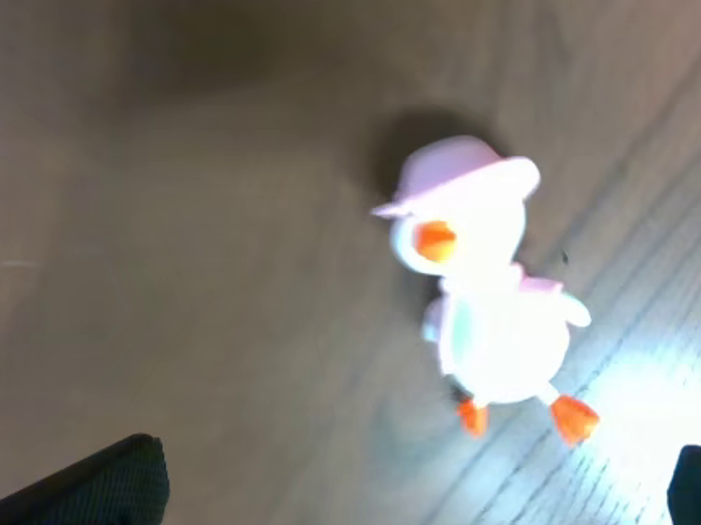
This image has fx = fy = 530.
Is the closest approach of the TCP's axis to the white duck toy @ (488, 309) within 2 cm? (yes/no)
No.
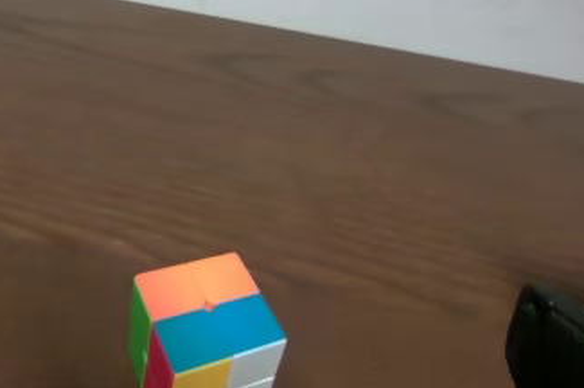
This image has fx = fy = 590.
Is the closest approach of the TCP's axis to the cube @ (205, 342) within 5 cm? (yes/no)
No.
